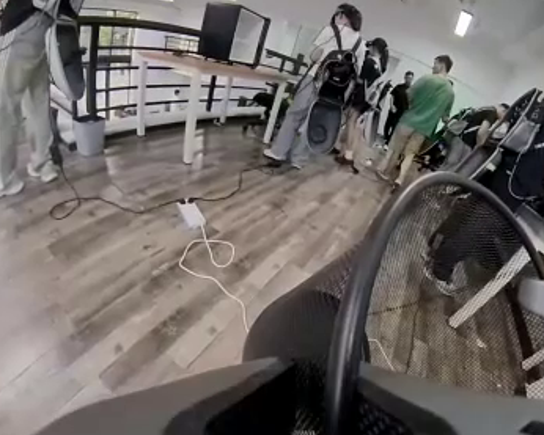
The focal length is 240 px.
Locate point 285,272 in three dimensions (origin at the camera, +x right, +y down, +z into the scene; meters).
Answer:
(0.067, 0.289, 1.219)

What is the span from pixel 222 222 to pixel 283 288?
0.562 metres

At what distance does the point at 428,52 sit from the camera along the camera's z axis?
415.4 cm

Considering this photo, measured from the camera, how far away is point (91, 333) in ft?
2.390

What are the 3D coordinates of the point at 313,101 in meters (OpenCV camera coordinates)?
(0.321, -0.959, 1.833)

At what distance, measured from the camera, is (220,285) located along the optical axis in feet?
3.483

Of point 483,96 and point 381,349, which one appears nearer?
point 381,349

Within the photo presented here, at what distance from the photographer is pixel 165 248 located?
115.4 cm

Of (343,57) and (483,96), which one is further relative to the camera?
(483,96)

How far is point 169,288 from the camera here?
3.220 ft

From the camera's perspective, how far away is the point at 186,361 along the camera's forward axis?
2.455 ft

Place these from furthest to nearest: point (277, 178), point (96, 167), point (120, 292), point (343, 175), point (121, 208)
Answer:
point (343, 175), point (277, 178), point (96, 167), point (121, 208), point (120, 292)

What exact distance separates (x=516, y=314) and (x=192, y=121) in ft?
10.373

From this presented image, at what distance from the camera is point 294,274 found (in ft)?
4.034

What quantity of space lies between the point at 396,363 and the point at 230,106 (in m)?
3.459

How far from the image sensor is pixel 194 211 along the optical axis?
1.405 meters

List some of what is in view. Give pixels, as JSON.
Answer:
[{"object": "wastebasket", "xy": [352, 303]}]

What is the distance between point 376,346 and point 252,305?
0.623m
